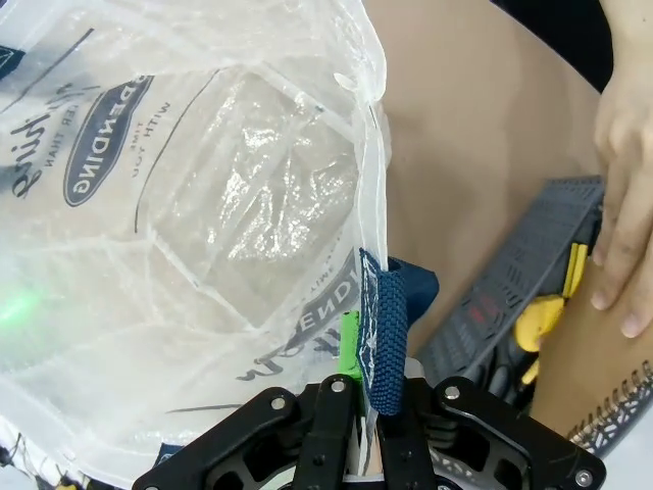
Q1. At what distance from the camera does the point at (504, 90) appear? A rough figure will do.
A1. Approximately 34 centimeters.

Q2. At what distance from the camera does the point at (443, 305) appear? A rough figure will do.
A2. Approximately 39 centimeters.

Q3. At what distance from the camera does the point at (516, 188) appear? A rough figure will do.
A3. Approximately 36 centimeters.

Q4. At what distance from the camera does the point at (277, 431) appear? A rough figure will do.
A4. Approximately 9 centimeters.

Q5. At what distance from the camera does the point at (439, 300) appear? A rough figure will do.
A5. Approximately 39 centimeters.

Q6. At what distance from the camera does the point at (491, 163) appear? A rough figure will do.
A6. Approximately 36 centimeters.

